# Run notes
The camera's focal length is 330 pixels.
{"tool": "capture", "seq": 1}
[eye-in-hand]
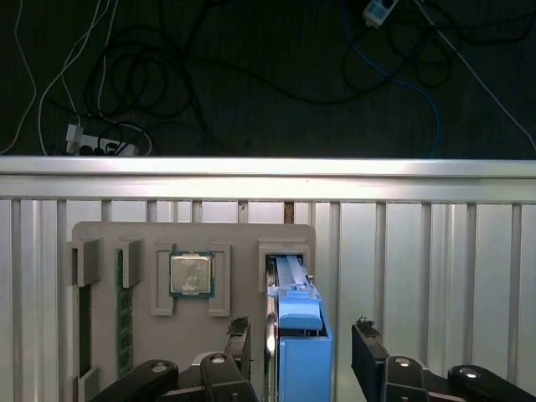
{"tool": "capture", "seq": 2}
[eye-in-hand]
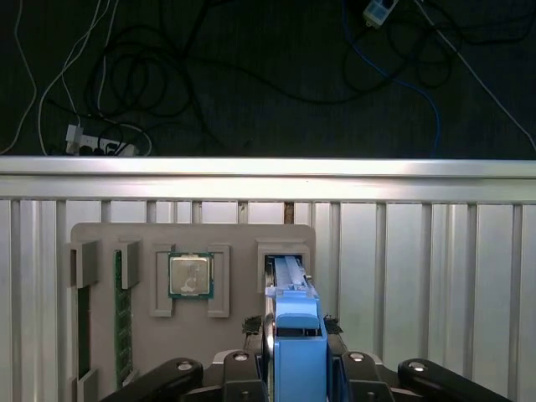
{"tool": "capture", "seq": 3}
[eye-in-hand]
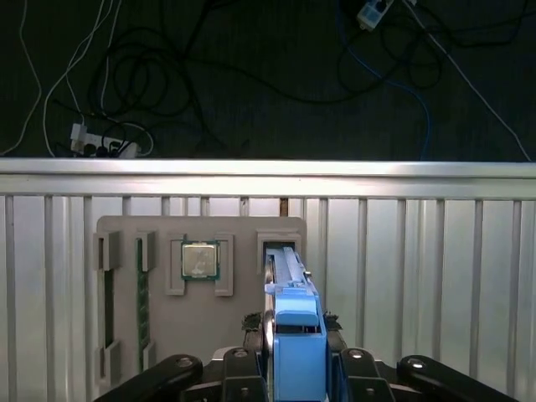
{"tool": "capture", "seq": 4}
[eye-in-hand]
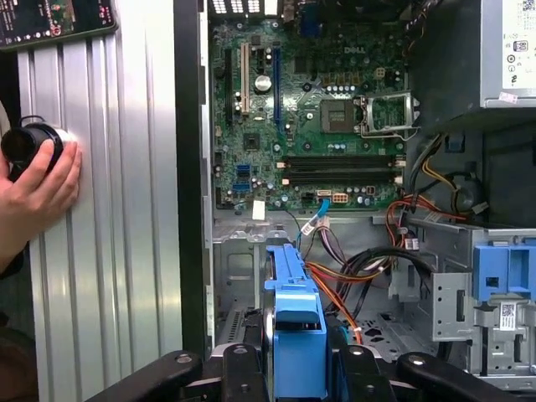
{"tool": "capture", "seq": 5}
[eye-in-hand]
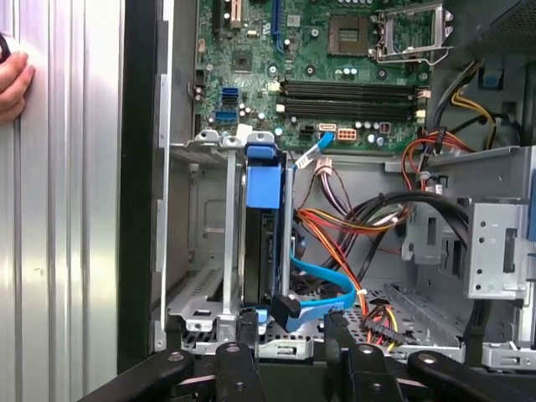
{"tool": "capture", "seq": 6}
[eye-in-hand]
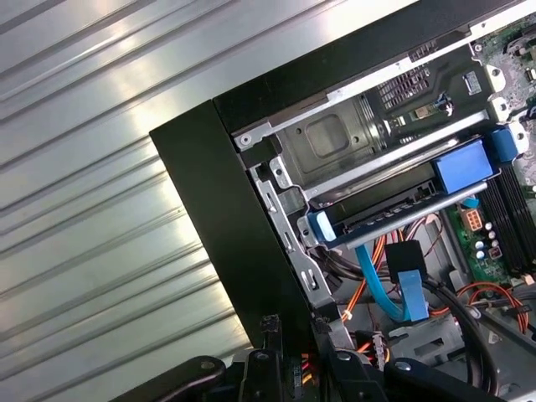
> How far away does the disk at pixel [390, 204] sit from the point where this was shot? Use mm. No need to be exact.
It's about 184 mm away.
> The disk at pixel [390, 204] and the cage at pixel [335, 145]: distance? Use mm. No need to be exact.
Around 157 mm.
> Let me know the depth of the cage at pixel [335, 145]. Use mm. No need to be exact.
The cage at pixel [335, 145] sits about 330 mm away.
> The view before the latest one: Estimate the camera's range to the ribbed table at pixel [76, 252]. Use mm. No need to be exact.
376 mm.
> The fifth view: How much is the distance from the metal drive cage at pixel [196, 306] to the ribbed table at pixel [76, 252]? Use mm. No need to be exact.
Somewhere around 217 mm.
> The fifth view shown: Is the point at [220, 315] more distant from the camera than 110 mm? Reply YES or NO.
YES.
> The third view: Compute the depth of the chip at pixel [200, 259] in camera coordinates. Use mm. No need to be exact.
Depth: 314 mm.
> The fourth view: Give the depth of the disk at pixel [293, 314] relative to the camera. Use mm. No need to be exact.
132 mm.
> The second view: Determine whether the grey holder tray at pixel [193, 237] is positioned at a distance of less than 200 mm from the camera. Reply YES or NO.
NO.
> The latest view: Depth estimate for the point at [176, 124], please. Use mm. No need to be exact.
The point at [176, 124] sits about 160 mm away.
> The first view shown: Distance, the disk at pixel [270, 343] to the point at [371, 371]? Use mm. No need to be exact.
About 40 mm, straight-line.
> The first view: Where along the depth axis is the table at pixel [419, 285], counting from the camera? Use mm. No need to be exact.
It's about 287 mm away.
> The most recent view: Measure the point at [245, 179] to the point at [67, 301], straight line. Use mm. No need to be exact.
Estimated: 302 mm.
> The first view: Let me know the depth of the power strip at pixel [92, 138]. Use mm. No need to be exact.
I'd estimate 1093 mm.
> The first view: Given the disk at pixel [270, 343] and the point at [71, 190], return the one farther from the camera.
I think the point at [71, 190].
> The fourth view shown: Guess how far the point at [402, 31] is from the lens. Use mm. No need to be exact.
Looks like 415 mm.
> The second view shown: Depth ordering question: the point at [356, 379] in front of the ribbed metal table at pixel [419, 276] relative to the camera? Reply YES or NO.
YES.
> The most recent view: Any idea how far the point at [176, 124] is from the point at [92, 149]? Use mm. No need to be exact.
It comes to 223 mm.
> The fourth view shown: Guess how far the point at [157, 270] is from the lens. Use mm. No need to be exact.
Its depth is about 454 mm.
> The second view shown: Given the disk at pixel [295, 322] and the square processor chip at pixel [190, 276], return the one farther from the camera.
It's the square processor chip.
